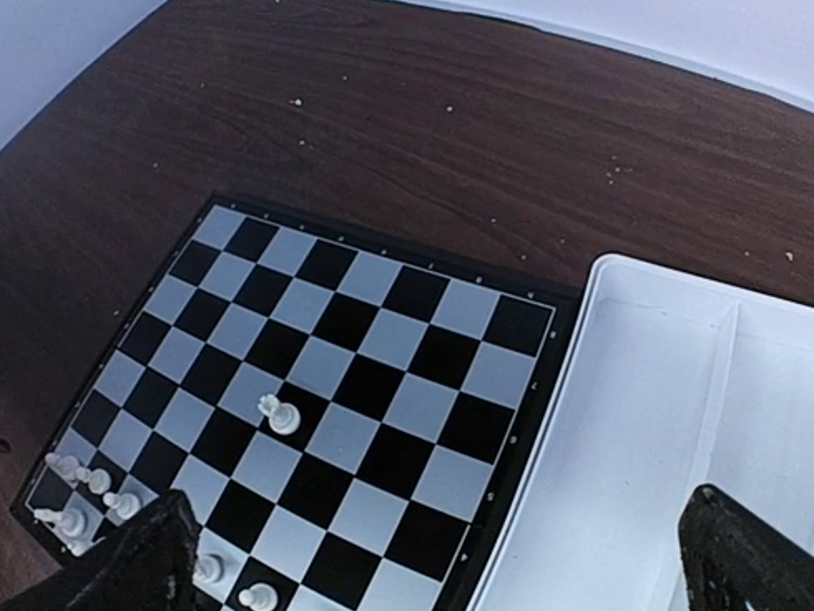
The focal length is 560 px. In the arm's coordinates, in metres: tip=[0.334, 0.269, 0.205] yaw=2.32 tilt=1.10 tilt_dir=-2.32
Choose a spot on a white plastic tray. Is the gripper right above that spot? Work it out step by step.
White plastic tray: at (698, 379)
Going straight down, the gripper lands at: (492, 580)
Gap right in the image ~ 0.120 m
Gap up in the image ~ 0.098 m
Image right, in the arm's axes = (cos(yaw), sin(yaw)) = (cos(2.32), sin(2.32)) = (-0.681, 0.732)
Image up, in the arm's axes = (-sin(yaw), cos(yaw)) = (-0.732, -0.681)
Move = gap right * image right + gap up * image up = 0.120 * (-0.681, 0.732) + 0.098 * (-0.732, -0.681) = (-0.153, 0.021) m
Target = tip + move = (0.334, 0.269) + (-0.153, 0.021) = (0.181, 0.290) m
Distance to move = sqrt((-0.153)**2 + 0.021**2) = 0.154 m
Lined up (within 0.02 m)? 0.154 >= 0.02, so no
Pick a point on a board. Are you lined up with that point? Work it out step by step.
Board: at (417, 359)
Going straight down, the gripper lands at: (492, 580)
Gap right in the image ~ -0.036 m
Gap up in the image ~ 0.121 m
Image right, in the arm's axes = (cos(yaw), sin(yaw)) = (cos(2.32), sin(2.32)) = (-0.681, 0.732)
Image up, in the arm's axes = (-sin(yaw), cos(yaw)) = (-0.732, -0.681)
Move = gap right * image right + gap up * image up = -0.036 * (-0.681, 0.732) + 0.121 * (-0.732, -0.681) = (-0.064, -0.109) m
Target = tip + move = (0.334, 0.269) + (-0.064, -0.109) = (0.270, 0.160) m
Distance to move = sqrt((-0.064)**2 + (-0.109)**2) = 0.126 m
Lined up (within 0.02 m)? 0.126 >= 0.02, so no
